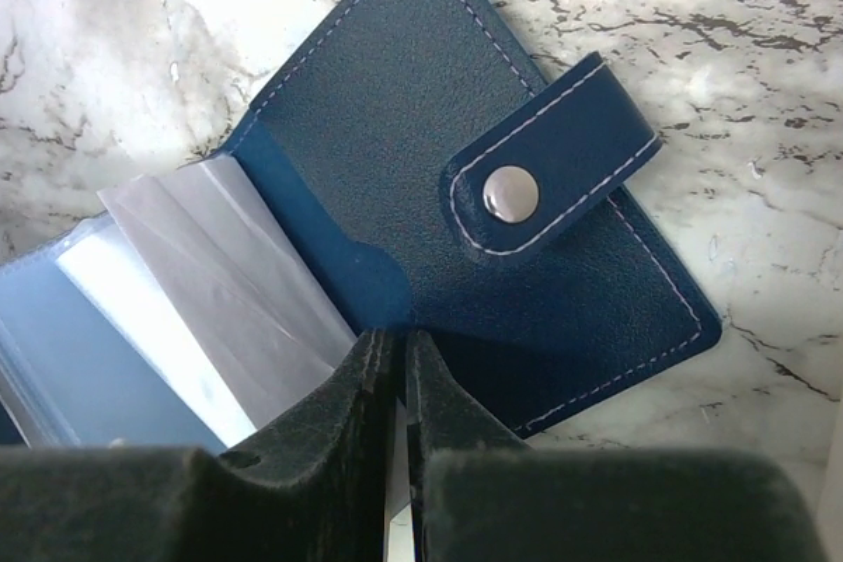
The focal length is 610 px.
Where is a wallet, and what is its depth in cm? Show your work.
Position in the image: (407, 110)
Endpoints: (307, 40), (673, 363)
Span in pixels = √((673 − 307)² + (363 − 40)²) = 488 px
True span ≈ 10.7 cm
Distance = focal length × true span ÷ span in pixels = 610 × 10.7 ÷ 488 = 13.4 cm
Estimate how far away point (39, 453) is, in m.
0.034
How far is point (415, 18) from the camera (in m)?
0.127
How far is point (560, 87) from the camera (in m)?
0.115
